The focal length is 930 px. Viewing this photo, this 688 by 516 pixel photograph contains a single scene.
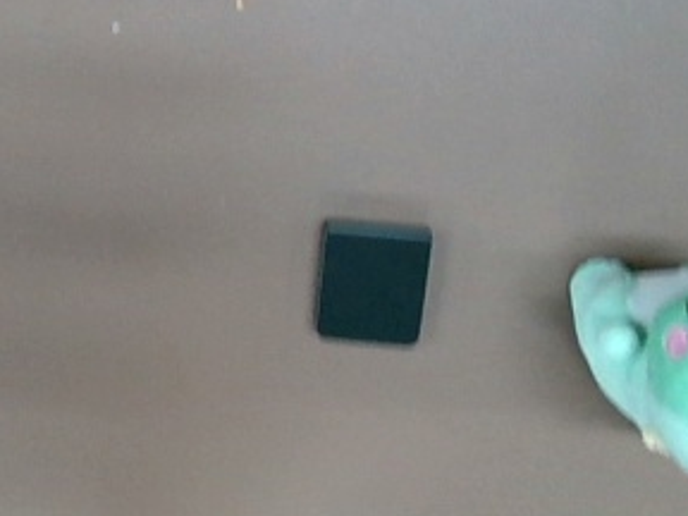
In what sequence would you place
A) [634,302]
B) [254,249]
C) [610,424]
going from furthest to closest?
[610,424]
[254,249]
[634,302]

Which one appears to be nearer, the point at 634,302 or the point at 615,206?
the point at 634,302

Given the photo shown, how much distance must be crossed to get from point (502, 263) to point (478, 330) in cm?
5.1

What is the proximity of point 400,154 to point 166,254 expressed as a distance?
17.4 centimetres

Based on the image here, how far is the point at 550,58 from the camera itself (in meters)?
0.614

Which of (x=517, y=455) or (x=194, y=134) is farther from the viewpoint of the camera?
(x=517, y=455)

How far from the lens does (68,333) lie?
25.70 inches

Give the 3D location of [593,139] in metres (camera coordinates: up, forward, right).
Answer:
(0.078, 0.631, 0.160)

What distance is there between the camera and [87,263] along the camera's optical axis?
0.638 metres

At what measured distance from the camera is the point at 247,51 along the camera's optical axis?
60.1 cm

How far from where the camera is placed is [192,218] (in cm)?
63.3

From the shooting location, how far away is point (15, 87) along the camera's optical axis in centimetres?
59.9

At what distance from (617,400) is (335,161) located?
0.774 ft

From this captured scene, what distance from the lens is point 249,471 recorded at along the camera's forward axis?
2.272 feet

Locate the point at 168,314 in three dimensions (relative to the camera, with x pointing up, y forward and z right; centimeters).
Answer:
(-4.0, 65.3, -12.5)

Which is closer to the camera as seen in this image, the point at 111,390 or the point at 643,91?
the point at 643,91

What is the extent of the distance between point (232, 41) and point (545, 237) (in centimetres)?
24.7

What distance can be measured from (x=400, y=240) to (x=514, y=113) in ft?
0.363

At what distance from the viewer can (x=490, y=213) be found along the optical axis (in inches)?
25.30

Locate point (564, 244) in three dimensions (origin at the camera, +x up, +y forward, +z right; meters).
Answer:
(0.010, 0.652, 0.145)

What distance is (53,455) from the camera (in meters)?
0.681

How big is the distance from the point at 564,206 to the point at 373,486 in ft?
0.800

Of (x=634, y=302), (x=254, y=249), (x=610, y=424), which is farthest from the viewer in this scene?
(x=610, y=424)
